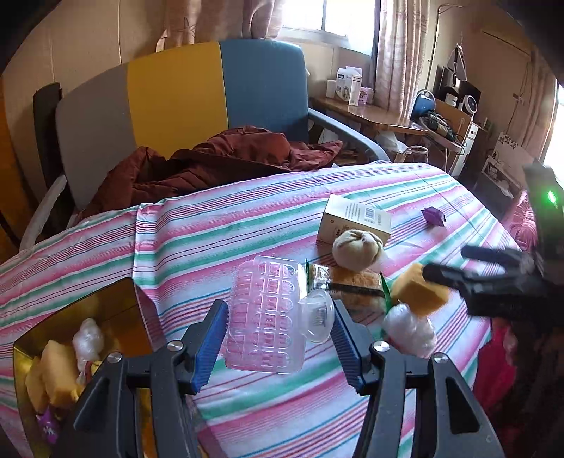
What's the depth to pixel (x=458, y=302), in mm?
It's roughly 238 mm from the lens.
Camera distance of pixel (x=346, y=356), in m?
Roughly 0.081 m from the viewpoint.
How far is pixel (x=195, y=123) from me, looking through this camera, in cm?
That's 69.9 cm.
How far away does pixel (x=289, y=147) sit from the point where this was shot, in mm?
I'd estimate 533 mm.
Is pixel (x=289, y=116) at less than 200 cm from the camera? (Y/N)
Y
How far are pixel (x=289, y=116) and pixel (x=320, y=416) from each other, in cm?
approx 98.9 cm
